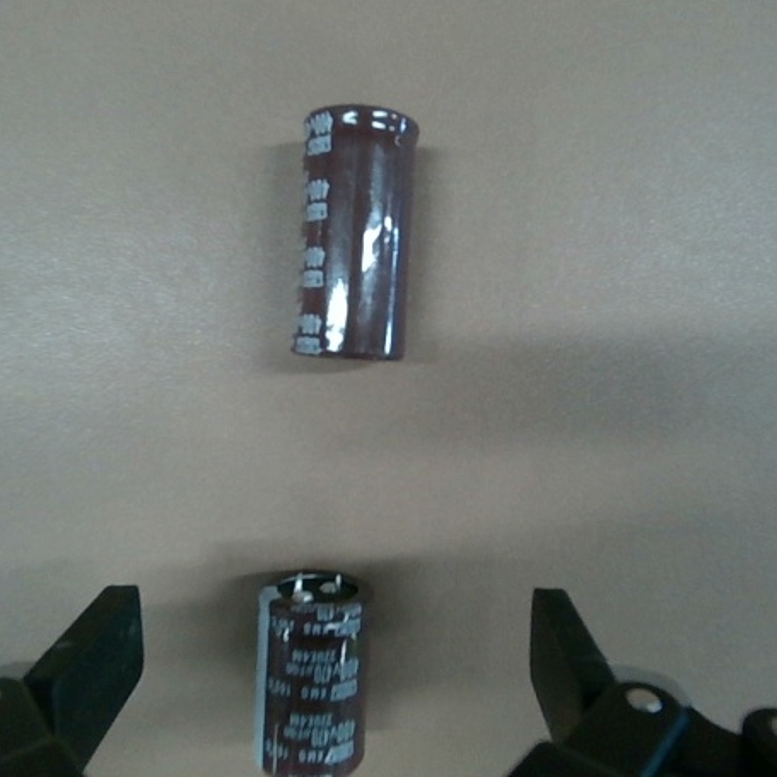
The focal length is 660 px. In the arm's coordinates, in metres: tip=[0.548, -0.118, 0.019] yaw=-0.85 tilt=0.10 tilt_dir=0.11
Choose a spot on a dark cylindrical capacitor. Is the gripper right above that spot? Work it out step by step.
Dark cylindrical capacitor: at (359, 146)
Going straight down, the gripper lands at: (336, 624)
Gap right in the picture ≈ 0.008 m
Gap up in the picture ≈ 0.117 m
Picture right, in the arm's axes = (cos(yaw), sin(yaw)) = (cos(-0.85), sin(-0.85)) = (0.660, -0.751)
Picture up, in the arm's axes = (-sin(yaw), cos(yaw)) = (0.751, 0.660)
Move = gap right × picture right + gap up × picture up = 0.008 × (0.660, -0.751) + 0.117 × (0.751, 0.660) = (0.093, 0.071) m
Target = tip + move = (0.548, -0.118) + (0.093, 0.071) = (0.641, -0.047) m
Length of the move = √(0.093² + 0.071²) = 0.117 m
Lined up (within 0.02 m)? 0.117 ≥ 0.02, so no
